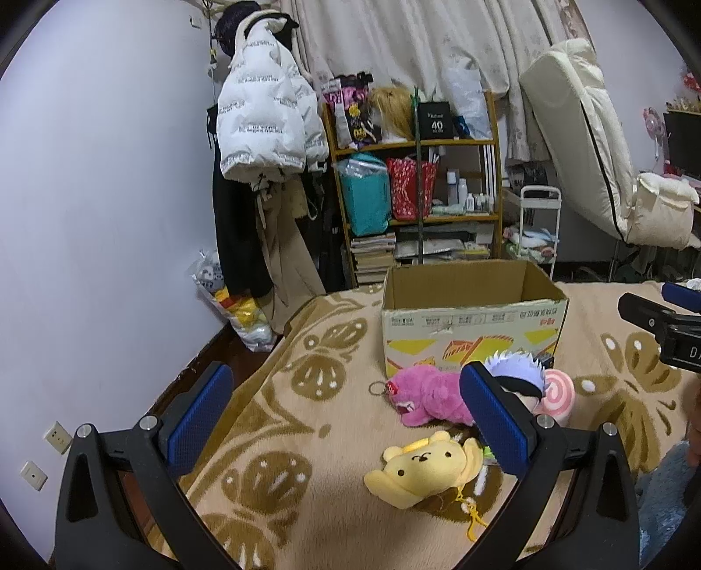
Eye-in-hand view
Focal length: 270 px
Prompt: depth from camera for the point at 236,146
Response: 0.636 m.

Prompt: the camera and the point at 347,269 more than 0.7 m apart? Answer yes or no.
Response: Yes.

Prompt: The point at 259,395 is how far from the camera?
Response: 0.373 m.

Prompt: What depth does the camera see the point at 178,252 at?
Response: 0.953 m.

